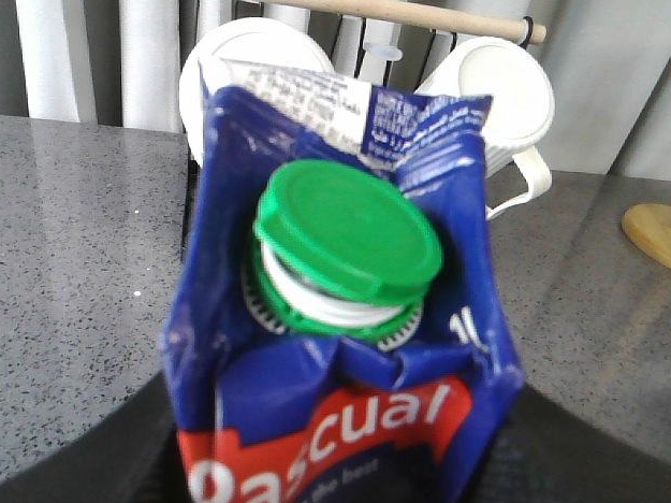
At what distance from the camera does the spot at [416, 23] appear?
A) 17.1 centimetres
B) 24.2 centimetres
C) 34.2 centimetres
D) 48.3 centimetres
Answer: C
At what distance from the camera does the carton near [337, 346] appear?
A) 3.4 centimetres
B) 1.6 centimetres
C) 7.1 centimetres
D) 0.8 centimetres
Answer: C
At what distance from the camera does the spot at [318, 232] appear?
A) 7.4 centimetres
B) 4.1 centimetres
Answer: A
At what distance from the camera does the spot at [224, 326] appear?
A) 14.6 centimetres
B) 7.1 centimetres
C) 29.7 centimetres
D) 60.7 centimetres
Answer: B
